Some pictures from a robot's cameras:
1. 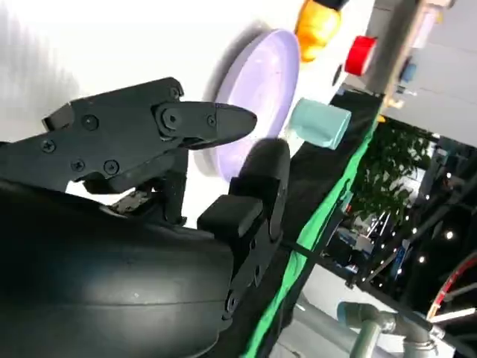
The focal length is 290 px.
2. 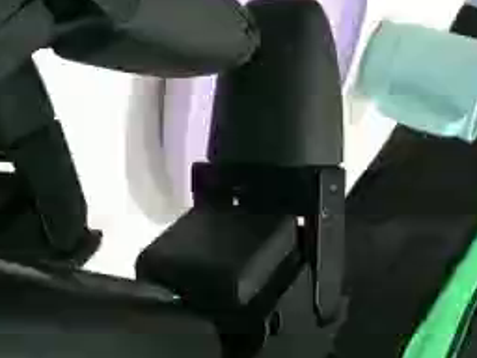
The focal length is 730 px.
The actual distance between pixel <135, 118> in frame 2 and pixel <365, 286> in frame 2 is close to 2.3 ft.
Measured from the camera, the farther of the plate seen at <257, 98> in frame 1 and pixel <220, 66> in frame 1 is the plate seen at <257, 98> in frame 1.
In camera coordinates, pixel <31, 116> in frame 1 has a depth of 0.5 ft.
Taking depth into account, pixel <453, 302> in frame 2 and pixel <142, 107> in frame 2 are 2.7 ft apart.
